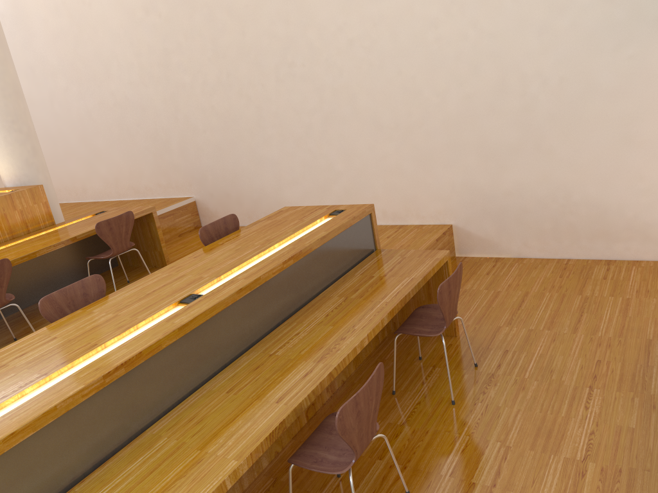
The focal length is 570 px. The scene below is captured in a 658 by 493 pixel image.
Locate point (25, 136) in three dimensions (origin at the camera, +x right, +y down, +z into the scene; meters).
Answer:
(-2.93, -1.06, 5.49)

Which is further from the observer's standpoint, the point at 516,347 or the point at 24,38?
the point at 24,38

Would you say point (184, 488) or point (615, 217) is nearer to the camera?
point (184, 488)

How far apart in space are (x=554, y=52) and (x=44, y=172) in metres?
4.79

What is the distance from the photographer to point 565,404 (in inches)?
116

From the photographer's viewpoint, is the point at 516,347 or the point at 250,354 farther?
the point at 516,347

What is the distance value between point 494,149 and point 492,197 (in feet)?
1.38

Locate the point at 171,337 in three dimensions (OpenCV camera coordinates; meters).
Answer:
(-0.66, 0.38, 2.39)

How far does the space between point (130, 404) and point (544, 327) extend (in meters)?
2.67

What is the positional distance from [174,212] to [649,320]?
486 centimetres

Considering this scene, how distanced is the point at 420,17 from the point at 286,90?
4.99ft

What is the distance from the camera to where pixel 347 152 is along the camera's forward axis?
217 inches

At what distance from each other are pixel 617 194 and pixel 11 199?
5.03 metres

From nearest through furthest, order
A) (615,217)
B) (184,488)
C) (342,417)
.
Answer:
1. (184,488)
2. (342,417)
3. (615,217)

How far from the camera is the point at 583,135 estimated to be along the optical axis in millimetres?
4392

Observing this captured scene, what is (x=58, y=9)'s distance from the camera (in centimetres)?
687

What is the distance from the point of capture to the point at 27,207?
509 cm

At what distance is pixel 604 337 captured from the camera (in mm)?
3495

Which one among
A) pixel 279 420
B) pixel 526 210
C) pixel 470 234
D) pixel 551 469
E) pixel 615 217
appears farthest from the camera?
pixel 470 234

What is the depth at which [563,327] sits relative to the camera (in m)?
3.70

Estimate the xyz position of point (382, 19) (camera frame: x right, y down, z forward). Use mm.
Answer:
(455, -1948, 4887)

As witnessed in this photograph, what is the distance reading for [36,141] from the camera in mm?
5616

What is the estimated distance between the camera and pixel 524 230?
488cm
